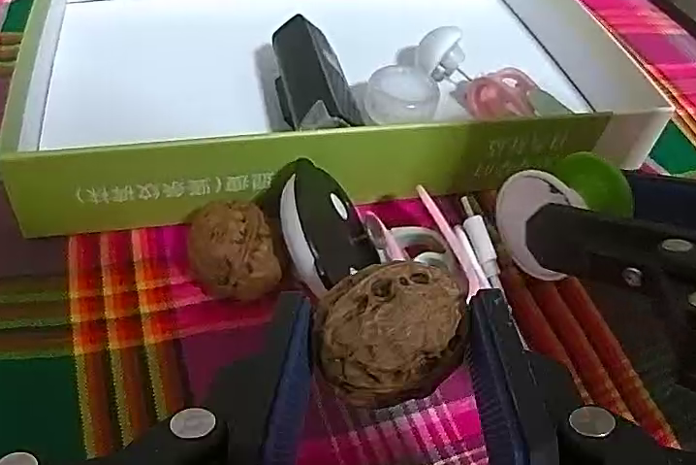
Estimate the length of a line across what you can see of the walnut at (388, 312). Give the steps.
Real size ≈ 2.7 cm
Endpoints: (383, 263), (400, 403)
Apparent size = √((400 - 383)² + (403 - 263)²) = 141 px
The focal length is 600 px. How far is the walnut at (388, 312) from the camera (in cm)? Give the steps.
Distance from the camera = focal length · real size / apparent size = 600 · 2.7 / 141 = 11.5 cm
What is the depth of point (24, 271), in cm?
15.4
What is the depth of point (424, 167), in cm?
19.6
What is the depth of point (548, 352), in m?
0.172
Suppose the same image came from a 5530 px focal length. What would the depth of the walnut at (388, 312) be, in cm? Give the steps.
Distance from the camera = focal length · real size / apparent size = 5530 · 2.7 / 141 = 105.9 cm
